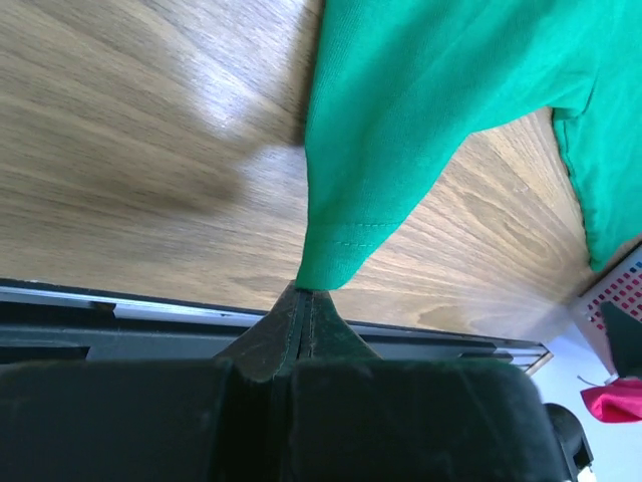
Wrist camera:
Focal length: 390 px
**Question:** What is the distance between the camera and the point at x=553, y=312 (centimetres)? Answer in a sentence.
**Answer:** Relative to the camera, the point at x=553, y=312 sits at a depth of 55.7 cm.

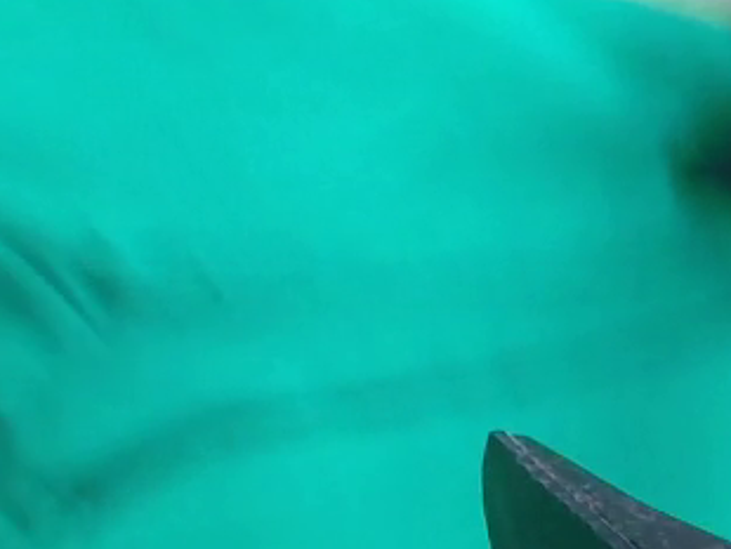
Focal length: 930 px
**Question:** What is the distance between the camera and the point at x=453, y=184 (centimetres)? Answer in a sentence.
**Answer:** Relative to the camera, the point at x=453, y=184 sits at a depth of 31.7 cm.

